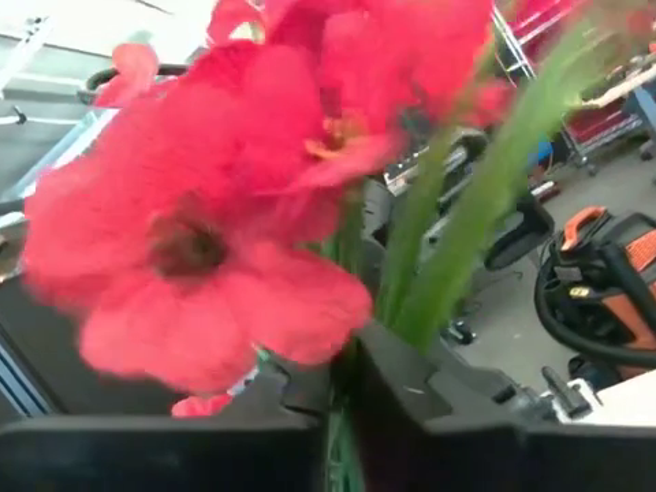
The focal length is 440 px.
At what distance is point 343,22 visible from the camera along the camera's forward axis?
0.275 feet

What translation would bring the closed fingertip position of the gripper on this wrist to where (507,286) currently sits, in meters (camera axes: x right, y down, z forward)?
(1.111, 0.233, 2.709)

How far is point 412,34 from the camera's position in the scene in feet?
0.28

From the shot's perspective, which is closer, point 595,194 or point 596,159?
point 595,194

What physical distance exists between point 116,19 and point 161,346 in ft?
13.39

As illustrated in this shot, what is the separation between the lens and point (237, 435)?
0.112 ft

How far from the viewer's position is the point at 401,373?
7.2 cm

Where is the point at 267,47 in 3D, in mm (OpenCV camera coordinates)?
(-11, -36, 80)

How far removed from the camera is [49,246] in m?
0.07

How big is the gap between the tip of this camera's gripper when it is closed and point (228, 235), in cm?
4.3

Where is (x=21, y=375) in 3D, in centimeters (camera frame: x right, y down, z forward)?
(-29.7, 12.5, 40.5)

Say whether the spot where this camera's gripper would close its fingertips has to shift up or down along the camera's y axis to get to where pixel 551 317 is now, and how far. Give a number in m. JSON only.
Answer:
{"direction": "down", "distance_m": 0.215}

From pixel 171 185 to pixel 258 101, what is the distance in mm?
21

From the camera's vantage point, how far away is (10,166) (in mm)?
3765

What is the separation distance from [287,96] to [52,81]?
13.950ft

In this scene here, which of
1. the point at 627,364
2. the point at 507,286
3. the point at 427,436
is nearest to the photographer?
the point at 427,436

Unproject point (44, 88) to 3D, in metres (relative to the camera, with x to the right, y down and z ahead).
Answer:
(-2.325, -1.295, 3.454)

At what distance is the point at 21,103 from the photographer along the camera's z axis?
3393 millimetres

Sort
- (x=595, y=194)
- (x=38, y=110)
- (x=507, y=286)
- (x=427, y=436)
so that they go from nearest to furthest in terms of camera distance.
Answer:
(x=427, y=436), (x=507, y=286), (x=595, y=194), (x=38, y=110)

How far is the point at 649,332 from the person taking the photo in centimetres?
133.9

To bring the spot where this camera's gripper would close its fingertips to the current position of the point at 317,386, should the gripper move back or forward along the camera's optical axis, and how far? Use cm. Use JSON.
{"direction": "back", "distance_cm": 4.3}

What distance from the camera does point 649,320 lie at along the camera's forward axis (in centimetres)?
132.7

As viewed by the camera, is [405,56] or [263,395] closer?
[263,395]

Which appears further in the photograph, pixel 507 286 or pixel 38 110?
pixel 38 110

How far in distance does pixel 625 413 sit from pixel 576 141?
372.3 cm

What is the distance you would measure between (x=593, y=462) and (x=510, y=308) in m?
2.72
